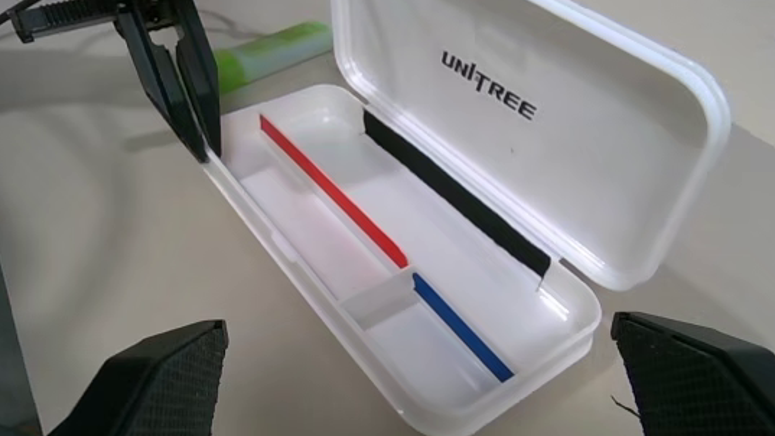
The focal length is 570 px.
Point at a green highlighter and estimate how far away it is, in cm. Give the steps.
Location: (283, 49)
Edge pixels: (265, 37), (279, 70)
Apparent size = √((279 − 265)² + (70 − 37)²) = 36 px
True size ≈ 2.2 cm
Distance = focal length × true size / apparent size = 570 × 2.2 / 36 = 34.8 cm
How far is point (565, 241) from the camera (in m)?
0.236
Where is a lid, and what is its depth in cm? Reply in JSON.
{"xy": [580, 129], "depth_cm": 19.9}
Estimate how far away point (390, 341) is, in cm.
22.3
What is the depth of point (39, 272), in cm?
24.7
